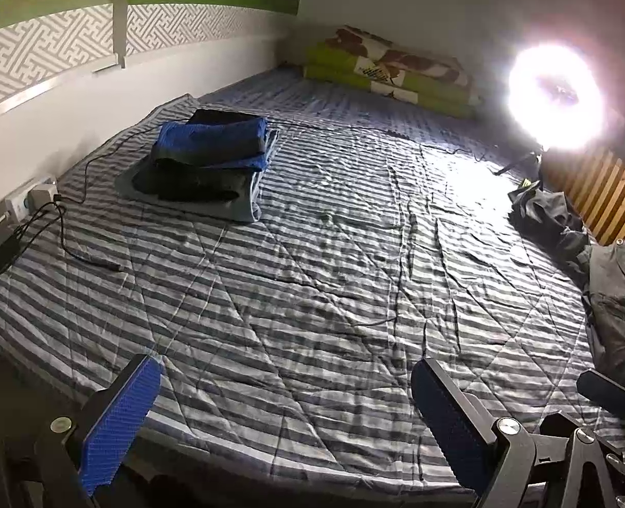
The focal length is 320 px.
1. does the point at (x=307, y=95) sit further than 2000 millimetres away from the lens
no
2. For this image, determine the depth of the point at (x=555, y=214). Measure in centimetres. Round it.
The camera is 59 centimetres from the point at (x=555, y=214).
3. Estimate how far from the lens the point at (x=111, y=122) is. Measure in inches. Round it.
It's about 25 inches away.
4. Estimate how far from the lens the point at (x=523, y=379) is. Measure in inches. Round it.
Looks like 13 inches.
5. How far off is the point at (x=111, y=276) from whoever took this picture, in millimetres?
The camera is 360 millimetres from the point at (x=111, y=276).
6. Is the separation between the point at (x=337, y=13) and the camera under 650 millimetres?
no
